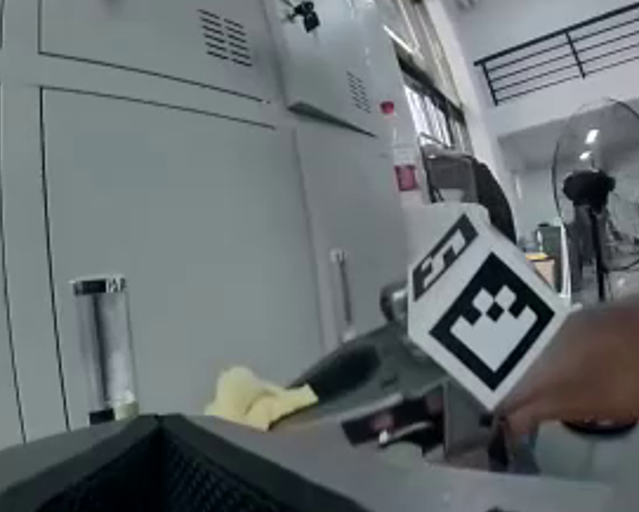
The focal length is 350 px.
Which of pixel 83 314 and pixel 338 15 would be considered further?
pixel 338 15

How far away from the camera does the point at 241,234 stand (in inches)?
13.26

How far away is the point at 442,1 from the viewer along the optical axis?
5274 mm

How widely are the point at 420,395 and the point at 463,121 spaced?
5.767 m

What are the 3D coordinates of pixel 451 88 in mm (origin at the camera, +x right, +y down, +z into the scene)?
(2010, -2293, 5187)

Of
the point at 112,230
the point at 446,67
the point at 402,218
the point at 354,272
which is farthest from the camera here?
the point at 446,67

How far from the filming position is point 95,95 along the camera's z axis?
22.2 centimetres

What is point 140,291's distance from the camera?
24.2 cm

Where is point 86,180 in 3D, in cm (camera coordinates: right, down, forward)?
(-16.0, -5.6, 21.1)

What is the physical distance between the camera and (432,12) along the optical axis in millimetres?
5223

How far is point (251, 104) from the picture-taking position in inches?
14.68

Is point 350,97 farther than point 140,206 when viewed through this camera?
Yes

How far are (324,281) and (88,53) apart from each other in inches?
13.57

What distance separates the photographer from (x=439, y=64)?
17.180ft

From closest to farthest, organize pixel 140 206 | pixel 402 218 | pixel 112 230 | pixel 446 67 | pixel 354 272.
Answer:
pixel 112 230
pixel 140 206
pixel 354 272
pixel 402 218
pixel 446 67

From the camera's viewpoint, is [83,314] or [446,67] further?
[446,67]

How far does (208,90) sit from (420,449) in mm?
343

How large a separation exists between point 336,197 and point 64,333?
1.216ft

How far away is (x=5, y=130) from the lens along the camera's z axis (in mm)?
163

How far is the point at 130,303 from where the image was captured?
9.21 inches

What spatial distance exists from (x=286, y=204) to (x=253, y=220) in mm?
58

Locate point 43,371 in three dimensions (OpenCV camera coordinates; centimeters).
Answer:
(-16.8, 8.0, 17.5)

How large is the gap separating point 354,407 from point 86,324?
0.182 metres
